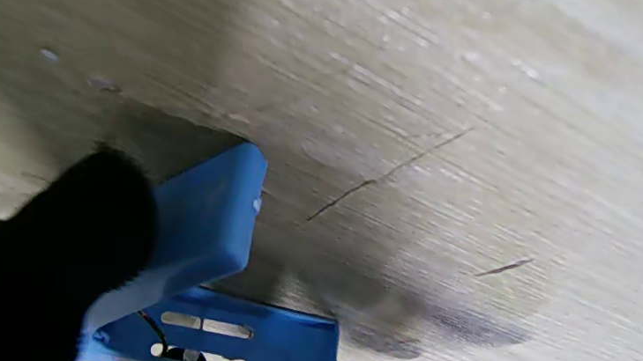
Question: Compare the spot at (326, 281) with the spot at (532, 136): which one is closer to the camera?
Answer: The spot at (532, 136).

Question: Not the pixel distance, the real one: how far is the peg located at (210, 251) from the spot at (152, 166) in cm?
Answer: 3.3 cm.

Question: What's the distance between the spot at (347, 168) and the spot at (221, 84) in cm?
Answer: 3.3 cm.

